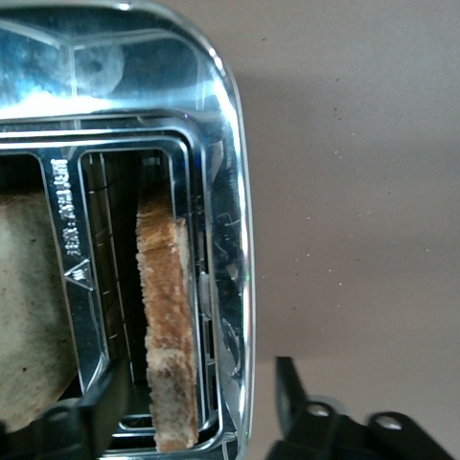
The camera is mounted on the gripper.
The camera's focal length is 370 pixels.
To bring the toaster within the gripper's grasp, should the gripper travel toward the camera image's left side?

yes

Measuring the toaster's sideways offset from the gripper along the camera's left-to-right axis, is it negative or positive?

negative

